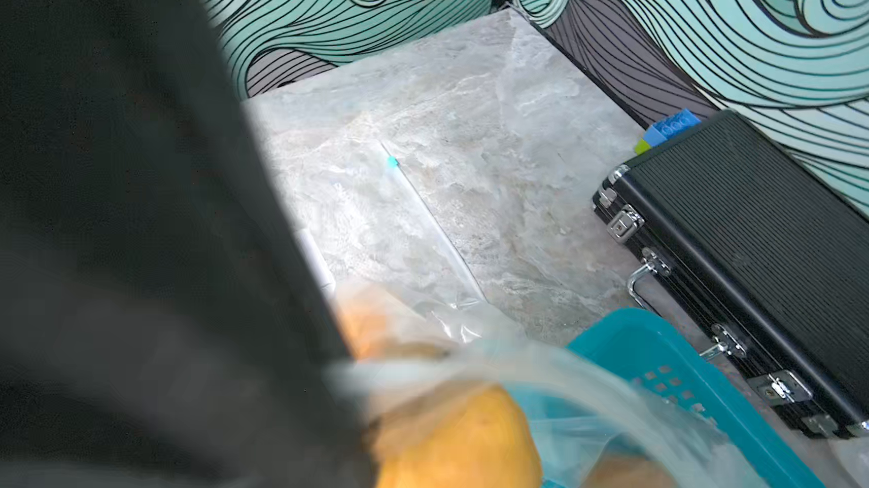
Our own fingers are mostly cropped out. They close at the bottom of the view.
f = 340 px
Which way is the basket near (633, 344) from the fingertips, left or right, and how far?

Right: 0.180 m

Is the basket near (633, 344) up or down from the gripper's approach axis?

Down

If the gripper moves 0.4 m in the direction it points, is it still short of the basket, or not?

No

